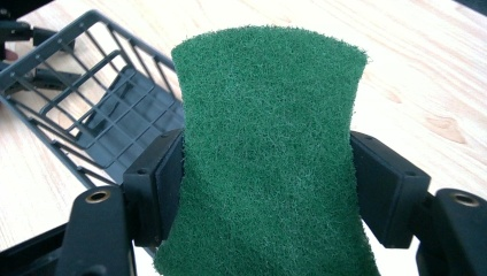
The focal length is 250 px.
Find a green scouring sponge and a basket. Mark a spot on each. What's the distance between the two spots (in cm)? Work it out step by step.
Green scouring sponge: at (268, 221), depth ≈ 7.3 cm
Basket: at (93, 91), depth ≈ 28.9 cm
Offset across the image ≈ 19.8 cm
Depth offset = 28.9 − 7.3 = 21.6 cm
Straight-line distance = √(offset across the image² + depth offset²) = √(19.8² + 21.6²) = 29.3 cm
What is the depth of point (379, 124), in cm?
25.3
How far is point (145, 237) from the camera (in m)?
0.068
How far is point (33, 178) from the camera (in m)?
0.246
